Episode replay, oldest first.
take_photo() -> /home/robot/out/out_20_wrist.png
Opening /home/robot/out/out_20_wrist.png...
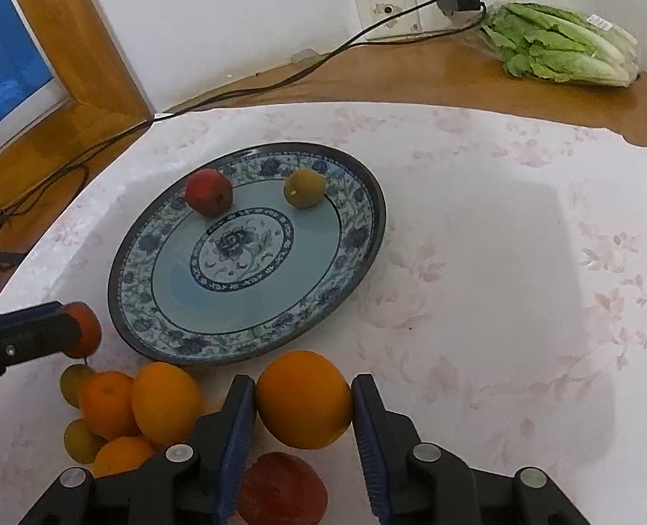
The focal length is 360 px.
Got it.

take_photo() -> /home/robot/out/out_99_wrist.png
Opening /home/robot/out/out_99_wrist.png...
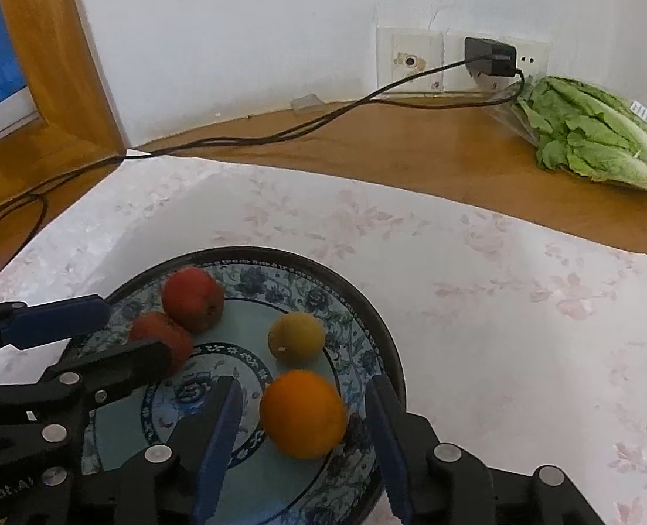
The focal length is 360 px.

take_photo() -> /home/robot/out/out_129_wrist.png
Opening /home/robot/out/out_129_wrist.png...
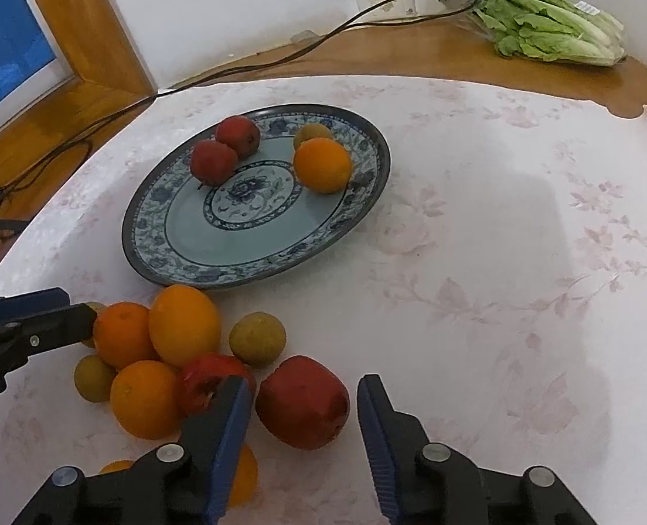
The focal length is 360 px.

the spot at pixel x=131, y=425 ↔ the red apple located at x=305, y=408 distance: 75 mm
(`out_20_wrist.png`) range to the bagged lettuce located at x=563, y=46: 283 mm
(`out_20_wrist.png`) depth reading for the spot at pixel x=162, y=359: 156 mm
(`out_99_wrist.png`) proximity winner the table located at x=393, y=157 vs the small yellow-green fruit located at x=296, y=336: the small yellow-green fruit
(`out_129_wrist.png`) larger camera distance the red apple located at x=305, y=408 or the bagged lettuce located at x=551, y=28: the bagged lettuce
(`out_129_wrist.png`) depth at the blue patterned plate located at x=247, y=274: 175 mm
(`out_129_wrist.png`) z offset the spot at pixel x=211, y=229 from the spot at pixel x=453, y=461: 144 mm
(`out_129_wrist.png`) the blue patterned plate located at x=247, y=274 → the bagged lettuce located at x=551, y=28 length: 442 mm
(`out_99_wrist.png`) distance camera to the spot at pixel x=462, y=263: 210 mm
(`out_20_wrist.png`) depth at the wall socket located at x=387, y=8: 421 mm
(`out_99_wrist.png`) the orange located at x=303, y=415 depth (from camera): 119 mm
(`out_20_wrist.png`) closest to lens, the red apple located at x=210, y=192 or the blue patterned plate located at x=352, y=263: the blue patterned plate
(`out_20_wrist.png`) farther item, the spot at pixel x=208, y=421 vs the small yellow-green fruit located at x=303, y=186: the small yellow-green fruit located at x=303, y=186
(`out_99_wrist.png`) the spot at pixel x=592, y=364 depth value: 148 mm
